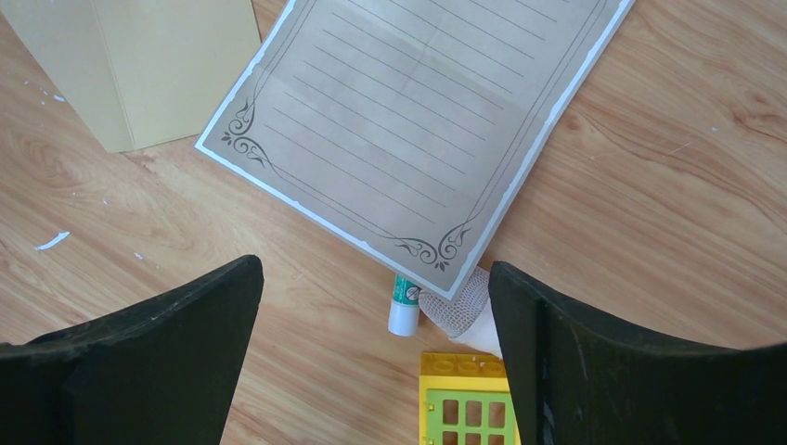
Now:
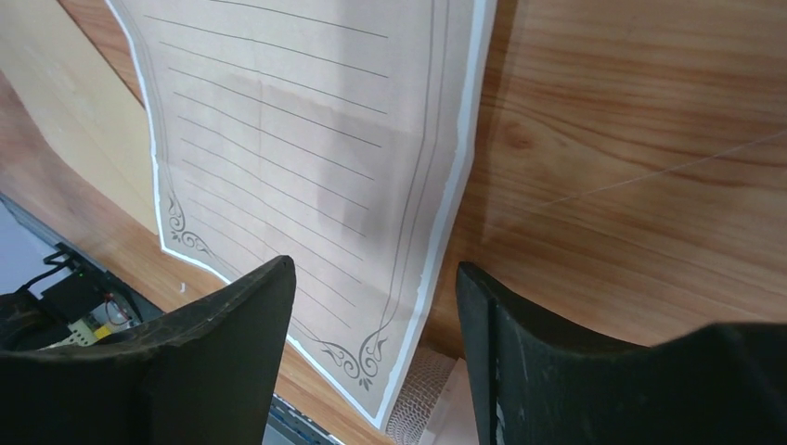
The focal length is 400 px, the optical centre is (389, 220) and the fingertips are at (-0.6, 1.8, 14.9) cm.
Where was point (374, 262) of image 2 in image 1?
[474, 175]
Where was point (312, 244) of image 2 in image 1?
[415, 161]
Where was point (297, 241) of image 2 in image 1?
[399, 158]
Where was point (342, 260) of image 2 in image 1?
[444, 173]
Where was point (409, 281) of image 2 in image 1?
[499, 189]
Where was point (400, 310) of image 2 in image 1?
[486, 208]
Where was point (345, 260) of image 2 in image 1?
[446, 174]
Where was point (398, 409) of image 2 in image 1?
[472, 283]
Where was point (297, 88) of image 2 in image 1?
[454, 64]
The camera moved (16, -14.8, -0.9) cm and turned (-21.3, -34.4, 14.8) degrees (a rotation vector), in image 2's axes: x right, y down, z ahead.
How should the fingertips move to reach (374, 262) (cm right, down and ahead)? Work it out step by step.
Same point in image 1: (474, 175)
Lens distortion: small
With the camera's turn undone = (474, 175) rotated by (21.3, 34.4, -14.8) degrees = (805, -136)
Shift in x = 805 - 374 = 431 px
Pixels from centre = 805 - 389 = 416 px
Depth = (focal length × move right - pixels from centre × move ahead) / shift = (400 × 16 - 416 × (-0.9)) / 431 = (6400 - (-374.4)) / 431 = 6774.4 / 431 = 15.7 cm
Right of the camera = (x - centre x) × depth / focal length = (374 - 389) × 15.7 / 400 = -0.6 cm
Down from the camera = (y - centre y) × depth / focal length = (262 - 220) × 15.7 / 400 = 1.6 cm
From the fingertips = (right, down, depth) - fingertips = (-0.6, 1.6, 15.7) - (-0.6, 1.8, 14.9) = (0.0, -0.2, 0.8) cm
Between the fingers? maybe
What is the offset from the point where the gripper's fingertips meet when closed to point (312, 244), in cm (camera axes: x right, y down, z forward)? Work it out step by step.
Same point in image 1: (415, 161)
Lens distortion: small
With the camera's turn undone = (415, 161) rotated by (21.3, 34.4, -14.8) degrees = (682, -103)
Shift in x = 682 - 312 = 370 px
Pixels from centre = 682 - 389 = 293 px
Depth = (focal length × move right - pixels from centre × move ahead) / shift = (400 × 16 - 293 × (-0.9)) / 370 = (6400 - (-263.7)) / 370 = 6663.7 / 370 = 18.0 cm
Right of the camera = (x - centre x) × depth / focal length = (312 - 389) × 18.0 / 400 = -3.5 cm
Down from the camera = (y - centre y) × depth / focal length = (244 - 220) × 18.0 / 400 = 1.1 cm
From the fingertips = (right, down, depth) - fingertips = (-3.5, 1.1, 18.0) - (-0.6, 1.8, 14.9) = (-2.9, -0.7, 3.1) cm
Between the fingers? no
